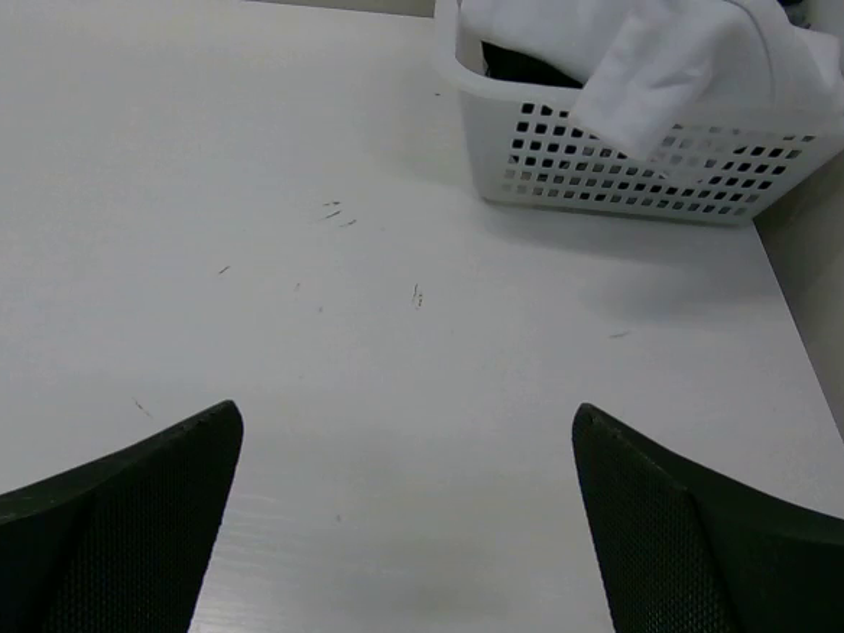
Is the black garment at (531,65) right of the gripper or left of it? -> right
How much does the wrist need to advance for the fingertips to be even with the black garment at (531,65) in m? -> The black garment at (531,65) is 0.292 m ahead.
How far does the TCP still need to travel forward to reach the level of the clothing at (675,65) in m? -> Close to 0.156 m.
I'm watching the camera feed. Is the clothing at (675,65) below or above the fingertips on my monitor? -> The clothing at (675,65) appears above the fingertips in the photo.
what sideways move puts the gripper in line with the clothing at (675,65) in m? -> Probably 0.107 m right.
